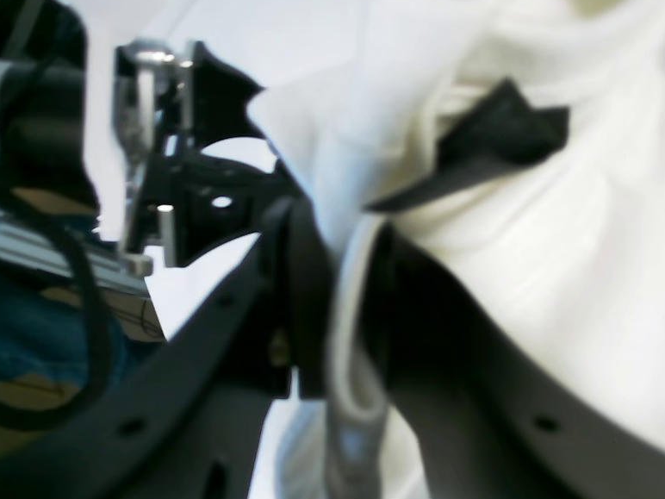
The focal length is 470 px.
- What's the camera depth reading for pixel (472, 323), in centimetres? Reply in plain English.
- The camera sees pixel (472, 323) at a depth of 7.7 cm.
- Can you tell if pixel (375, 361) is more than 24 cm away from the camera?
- no
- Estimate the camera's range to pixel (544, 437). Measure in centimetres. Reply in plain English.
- Measured from the camera, pixel (544, 437) is 5.5 cm away.
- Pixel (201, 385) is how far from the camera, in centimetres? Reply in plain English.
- From the lens, pixel (201, 385) is about 6.6 cm away.
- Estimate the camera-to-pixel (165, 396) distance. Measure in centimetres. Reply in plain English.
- Pixel (165, 396) is at a depth of 6.3 cm.
